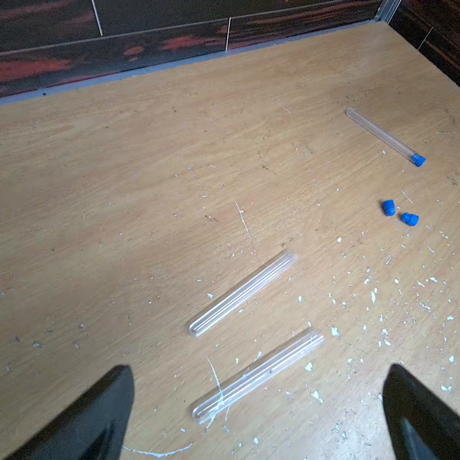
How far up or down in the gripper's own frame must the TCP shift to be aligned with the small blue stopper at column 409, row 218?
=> The gripper should go 7.4 centimeters down.
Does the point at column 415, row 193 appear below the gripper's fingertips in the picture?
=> No.
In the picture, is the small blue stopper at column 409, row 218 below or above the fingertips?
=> The small blue stopper at column 409, row 218 appears above the fingertips in the picture.
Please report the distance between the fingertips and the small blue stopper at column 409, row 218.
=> Estimated at 39.0 centimeters.
